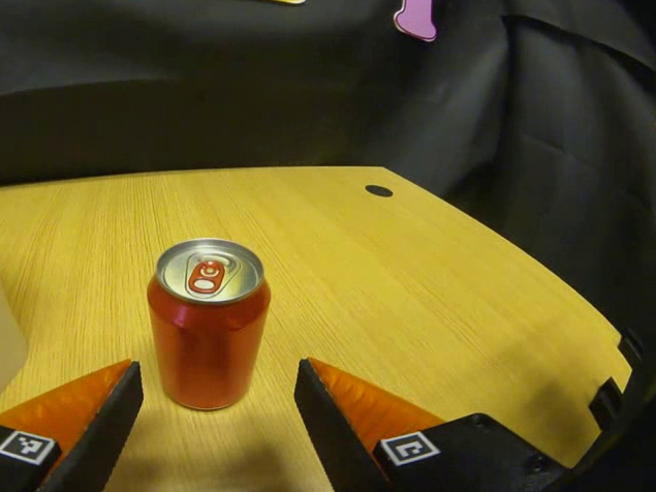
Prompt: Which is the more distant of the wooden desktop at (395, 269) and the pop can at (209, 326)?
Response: The wooden desktop, by depth.

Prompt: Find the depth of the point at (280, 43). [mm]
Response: 440 mm, roughly.

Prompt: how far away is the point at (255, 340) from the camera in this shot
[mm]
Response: Its depth is about 157 mm.

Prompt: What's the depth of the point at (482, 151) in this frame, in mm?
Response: Estimated at 775 mm.

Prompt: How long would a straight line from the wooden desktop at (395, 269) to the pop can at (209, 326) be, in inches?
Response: approx 10.8 in

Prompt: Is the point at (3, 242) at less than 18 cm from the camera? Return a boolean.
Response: False

